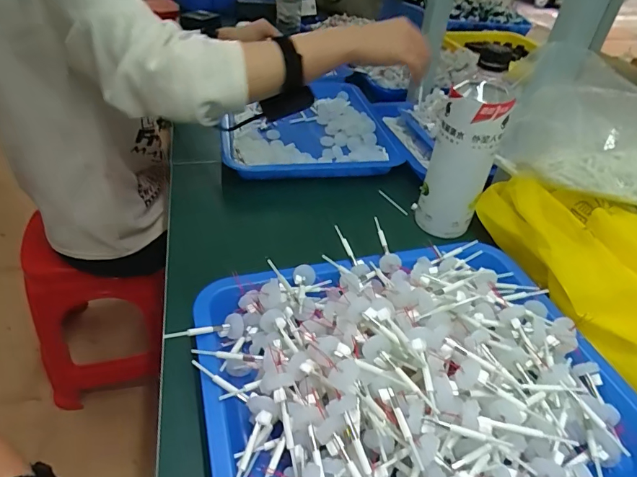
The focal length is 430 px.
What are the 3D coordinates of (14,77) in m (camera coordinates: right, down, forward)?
(-0.454, -0.241, 0.639)

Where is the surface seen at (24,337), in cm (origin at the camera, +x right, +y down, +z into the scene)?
(-90.7, 30.7, 132.2)

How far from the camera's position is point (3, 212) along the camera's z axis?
1.632 metres

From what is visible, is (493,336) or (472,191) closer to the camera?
(493,336)

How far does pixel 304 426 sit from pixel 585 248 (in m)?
0.314

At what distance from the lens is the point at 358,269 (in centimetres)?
42.2

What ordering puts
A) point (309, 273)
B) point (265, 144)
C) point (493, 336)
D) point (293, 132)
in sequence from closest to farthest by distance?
point (493, 336)
point (309, 273)
point (265, 144)
point (293, 132)

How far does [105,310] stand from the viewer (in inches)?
50.57

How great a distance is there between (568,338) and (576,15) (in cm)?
32.3

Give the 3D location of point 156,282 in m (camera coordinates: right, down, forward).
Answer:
(-0.342, 0.094, 0.907)

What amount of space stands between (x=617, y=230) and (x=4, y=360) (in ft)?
5.160

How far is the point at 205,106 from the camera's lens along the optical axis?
478mm

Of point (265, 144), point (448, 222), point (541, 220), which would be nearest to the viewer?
point (541, 220)

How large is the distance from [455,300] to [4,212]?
1.833 meters

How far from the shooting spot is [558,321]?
371 mm

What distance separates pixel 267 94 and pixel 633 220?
1.392 feet

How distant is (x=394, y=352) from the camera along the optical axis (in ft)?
1.040

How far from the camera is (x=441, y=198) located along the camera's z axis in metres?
0.511

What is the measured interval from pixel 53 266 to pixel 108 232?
0.553ft

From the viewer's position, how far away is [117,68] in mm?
465

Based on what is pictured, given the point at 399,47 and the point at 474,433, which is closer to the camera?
the point at 474,433

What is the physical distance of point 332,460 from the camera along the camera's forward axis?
0.272 m

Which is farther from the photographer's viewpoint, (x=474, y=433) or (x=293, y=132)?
(x=293, y=132)
